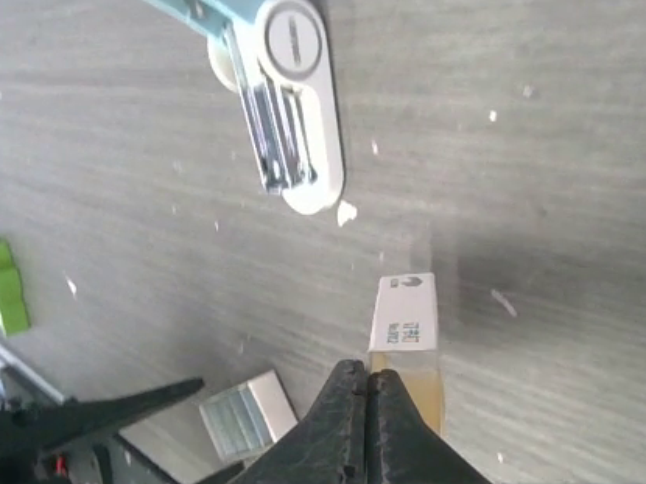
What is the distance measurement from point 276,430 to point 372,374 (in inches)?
6.03

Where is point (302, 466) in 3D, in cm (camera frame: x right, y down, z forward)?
(-0.3, 2.9, 8.7)

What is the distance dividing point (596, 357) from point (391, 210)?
7.6 cm

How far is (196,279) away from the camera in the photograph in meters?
0.314

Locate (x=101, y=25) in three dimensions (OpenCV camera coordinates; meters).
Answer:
(-0.098, -0.096, 0.319)

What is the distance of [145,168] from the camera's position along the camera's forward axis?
0.325 m

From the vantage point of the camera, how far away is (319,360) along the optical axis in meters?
0.257

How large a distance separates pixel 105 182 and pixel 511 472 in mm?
258

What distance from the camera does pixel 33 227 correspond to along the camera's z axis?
47.1 cm

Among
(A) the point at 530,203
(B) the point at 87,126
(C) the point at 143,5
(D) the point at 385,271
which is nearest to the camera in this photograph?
(A) the point at 530,203

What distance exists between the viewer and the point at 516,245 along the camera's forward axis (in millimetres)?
175

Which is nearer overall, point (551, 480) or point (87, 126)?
point (551, 480)

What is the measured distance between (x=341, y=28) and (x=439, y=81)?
4.0cm

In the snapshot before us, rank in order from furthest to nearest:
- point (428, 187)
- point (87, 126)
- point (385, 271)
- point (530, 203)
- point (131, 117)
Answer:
1. point (87, 126)
2. point (131, 117)
3. point (385, 271)
4. point (428, 187)
5. point (530, 203)

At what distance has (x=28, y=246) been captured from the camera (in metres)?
0.490

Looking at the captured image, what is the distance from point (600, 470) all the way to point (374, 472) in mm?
114

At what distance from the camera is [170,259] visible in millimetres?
329

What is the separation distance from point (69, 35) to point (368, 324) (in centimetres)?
22.2

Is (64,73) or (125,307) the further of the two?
(125,307)

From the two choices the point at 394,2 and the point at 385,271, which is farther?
the point at 385,271

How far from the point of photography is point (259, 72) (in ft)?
0.677

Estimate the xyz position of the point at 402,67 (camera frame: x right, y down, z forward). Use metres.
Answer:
(0.023, -0.048, 0.191)

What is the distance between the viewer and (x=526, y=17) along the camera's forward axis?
15.9cm
